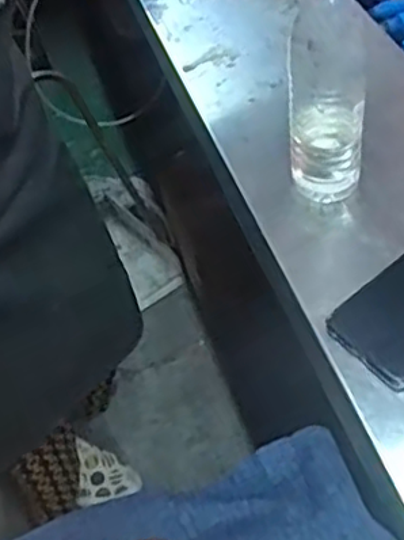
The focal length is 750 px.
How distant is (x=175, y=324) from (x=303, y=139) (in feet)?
3.127

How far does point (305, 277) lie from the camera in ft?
2.053

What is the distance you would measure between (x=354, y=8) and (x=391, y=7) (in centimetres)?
41.4

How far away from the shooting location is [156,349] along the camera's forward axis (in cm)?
151.7

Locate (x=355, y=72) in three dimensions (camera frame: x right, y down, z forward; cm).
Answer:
(11.9, -15.3, 56.8)

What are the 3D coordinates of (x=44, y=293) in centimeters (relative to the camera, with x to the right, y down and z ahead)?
(-18.7, 2.6, 90.0)

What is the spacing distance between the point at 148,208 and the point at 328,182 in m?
1.086

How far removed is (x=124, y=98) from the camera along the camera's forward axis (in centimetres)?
212.5

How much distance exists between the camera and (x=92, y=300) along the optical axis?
97.7 cm

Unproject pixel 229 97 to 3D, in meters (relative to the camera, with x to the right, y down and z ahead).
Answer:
(0.030, -0.184, 0.783)

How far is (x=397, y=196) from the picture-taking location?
25.87 inches

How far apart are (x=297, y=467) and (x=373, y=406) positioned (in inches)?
2.88

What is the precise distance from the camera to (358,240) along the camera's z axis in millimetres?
647

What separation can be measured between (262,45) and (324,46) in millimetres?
297

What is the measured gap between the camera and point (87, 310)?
980 mm

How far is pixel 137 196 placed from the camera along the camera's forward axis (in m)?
1.665

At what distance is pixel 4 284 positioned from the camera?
827 mm
